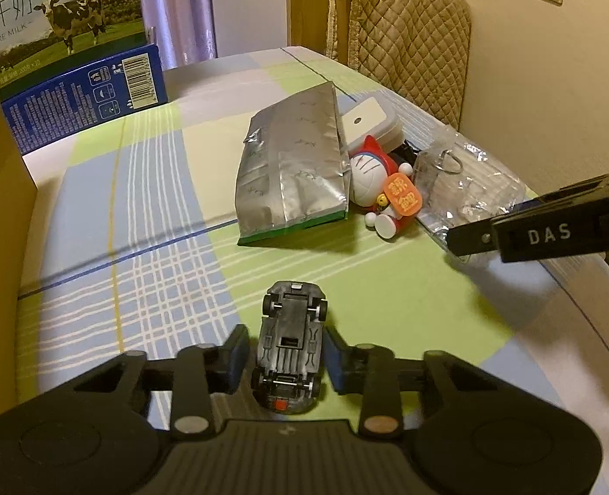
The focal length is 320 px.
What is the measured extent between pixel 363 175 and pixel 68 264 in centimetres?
23.3

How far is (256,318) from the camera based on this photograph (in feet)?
0.604

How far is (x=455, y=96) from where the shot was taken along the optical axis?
29.50 inches

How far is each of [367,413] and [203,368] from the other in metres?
0.046

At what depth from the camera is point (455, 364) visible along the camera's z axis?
85 mm

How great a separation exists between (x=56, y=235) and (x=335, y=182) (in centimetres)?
23.6

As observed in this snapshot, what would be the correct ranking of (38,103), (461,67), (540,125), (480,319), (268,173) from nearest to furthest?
(480,319) → (268,173) → (38,103) → (540,125) → (461,67)

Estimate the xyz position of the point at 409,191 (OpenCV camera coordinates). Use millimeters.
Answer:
(71, -38, 210)

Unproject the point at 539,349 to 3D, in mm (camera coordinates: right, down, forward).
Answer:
(159, 67, 168)

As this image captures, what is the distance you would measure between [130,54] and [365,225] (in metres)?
0.352

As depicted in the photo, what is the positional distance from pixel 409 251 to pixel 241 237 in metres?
0.118

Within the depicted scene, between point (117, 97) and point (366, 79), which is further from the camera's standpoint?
point (366, 79)

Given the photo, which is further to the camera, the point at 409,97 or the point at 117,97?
the point at 409,97

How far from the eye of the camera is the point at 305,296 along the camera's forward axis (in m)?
0.156

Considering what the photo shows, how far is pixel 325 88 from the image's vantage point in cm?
28.6

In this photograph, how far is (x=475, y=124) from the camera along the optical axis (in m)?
0.785

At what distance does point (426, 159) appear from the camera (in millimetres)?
231

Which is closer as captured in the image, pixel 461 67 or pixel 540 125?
pixel 540 125

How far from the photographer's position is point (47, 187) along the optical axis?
0.870 ft

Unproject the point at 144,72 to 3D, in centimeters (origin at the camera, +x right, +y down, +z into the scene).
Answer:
(-20.1, -22.7, 33.7)

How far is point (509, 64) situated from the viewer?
0.597 meters

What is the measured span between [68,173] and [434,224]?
0.366m

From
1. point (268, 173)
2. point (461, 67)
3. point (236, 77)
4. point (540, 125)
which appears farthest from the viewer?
point (461, 67)
